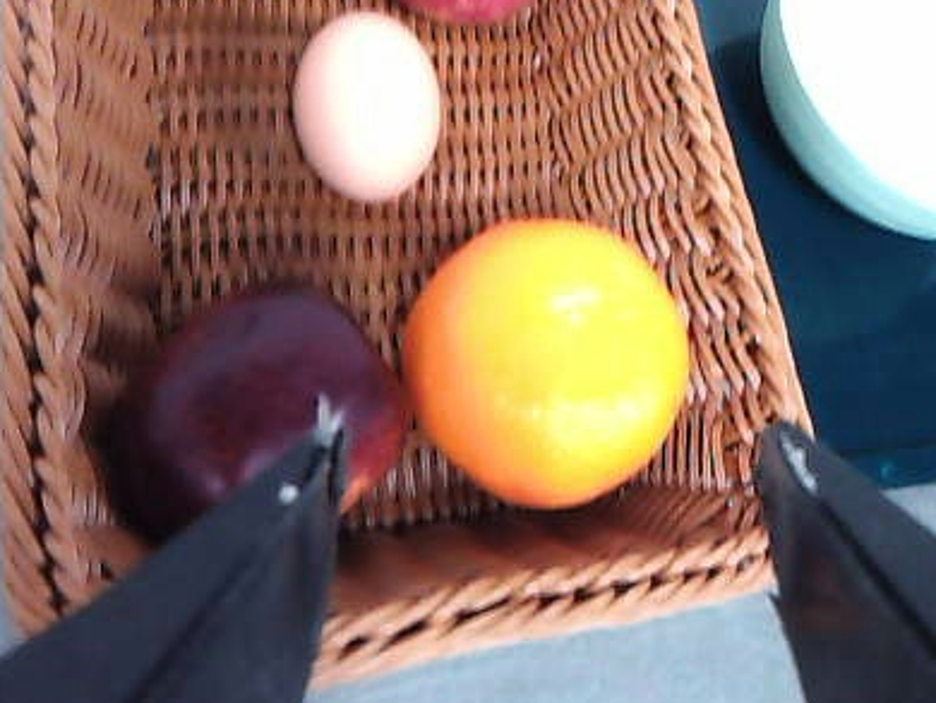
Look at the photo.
**Question:** Before I do anything, I need to know how wide the orange fruit at pixel (546, 337) is. [millimeters]
**Answer:** 72 mm

**Question:** From the camera's point of view, is the orange fruit at pixel (546, 337) or the basket at pixel (157, 185) farther away?
**Answer:** The basket

**Question:** How far from the orange fruit at pixel (546, 337) is the basket at pixel (157, 185) in millimeters?
**Answer:** 130 mm

